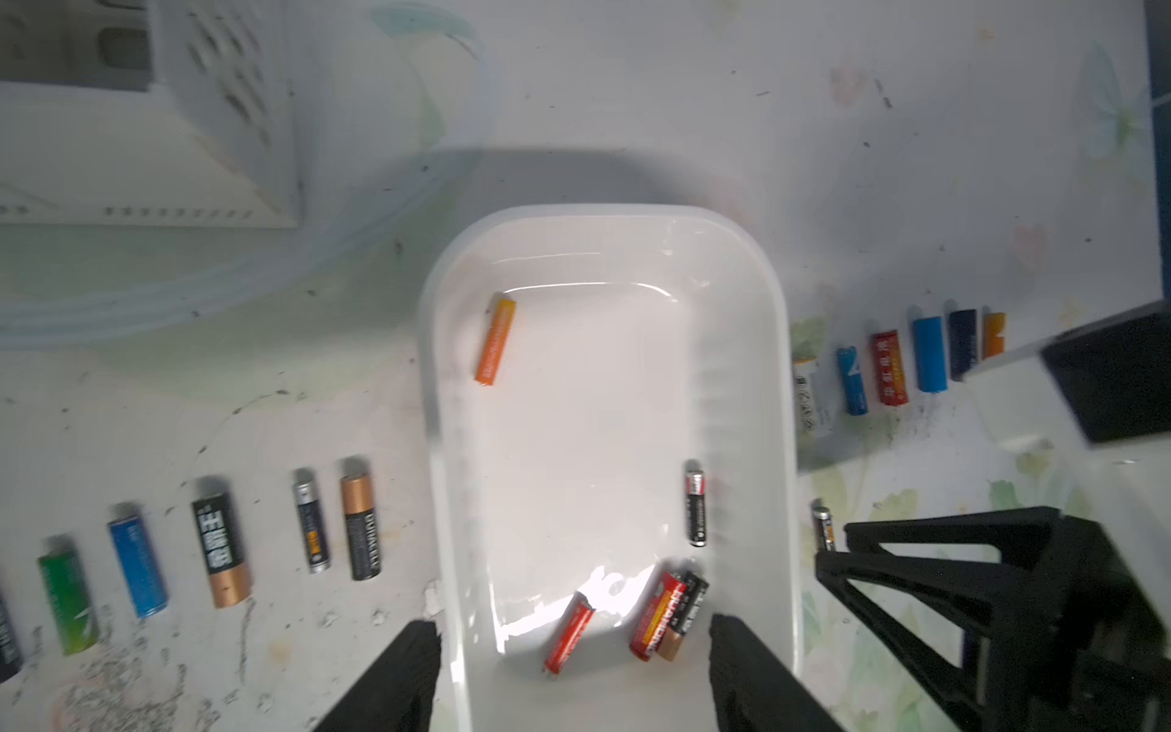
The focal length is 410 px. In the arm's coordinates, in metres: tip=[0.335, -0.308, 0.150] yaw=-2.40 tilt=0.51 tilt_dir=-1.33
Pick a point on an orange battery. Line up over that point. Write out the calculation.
Orange battery: pixel (506, 308)
Going straight down, the gripper lands at: (511, 481)
Gap right in the image ≈ -0.002 m
Gap up in the image ≈ 0.087 m
Image right, in the arm's axes = (cos(yaw), sin(yaw)) = (cos(-2.40), sin(-2.40)) = (-0.737, -0.675)
Image up, in the arm's axes = (-sin(yaw), cos(yaw)) = (0.675, -0.737)
Move = gap right × image right + gap up × image up = -0.002 × (-0.737, -0.675) + 0.087 × (0.675, -0.737) = (0.060, -0.063) m
Target = tip + move = (0.335, -0.308) + (0.060, -0.063) = (0.395, -0.371) m
Length of the move = √(0.060² + (-0.063)²) = 0.087 m
Lined up already (within 0.02 m)? 0.087 ≥ 0.02, so no
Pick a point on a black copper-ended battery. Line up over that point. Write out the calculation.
Black copper-ended battery: pixel (355, 484)
Going straight down, the gripper lands at: (511, 481)
Gap right in the image ≈ -0.076 m
Gap up in the image ≈ 0.004 m
Image right, in the arm's axes = (cos(yaw), sin(yaw)) = (cos(-2.40), sin(-2.40)) = (-0.737, -0.675)
Image up, in the arm's axes = (-sin(yaw), cos(yaw)) = (0.675, -0.737)
Move = gap right × image right + gap up × image up = -0.076 × (-0.737, -0.675) + 0.004 × (0.675, -0.737) = (0.059, 0.048) m
Target = tip + move = (0.335, -0.308) + (0.059, 0.048) = (0.394, -0.260) m
Length of the move = √(0.059² + 0.048²) = 0.076 m
Lined up already (within 0.02 m)? 0.076 ≥ 0.02, so no
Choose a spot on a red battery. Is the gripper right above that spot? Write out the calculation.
Red battery: pixel (888, 357)
Going straight down, the gripper lands at: (511, 481)
Gap right in the image ≈ 0.260 m
Gap up in the image ≈ 0.064 m
Image right, in the arm's axes = (cos(yaw), sin(yaw)) = (cos(-2.40), sin(-2.40)) = (-0.737, -0.675)
Image up, in the arm's axes = (-sin(yaw), cos(yaw)) = (0.675, -0.737)
Move = gap right × image right + gap up × image up = 0.260 × (-0.737, -0.675) + 0.064 × (0.675, -0.737) = (-0.148, -0.223) m
Target = tip + move = (0.335, -0.308) + (-0.148, -0.223) = (0.187, -0.531) m
Length of the move = √((-0.148)² + (-0.223)²) = 0.268 m
Lined up (within 0.02 m)? 0.268 ≥ 0.02, so no
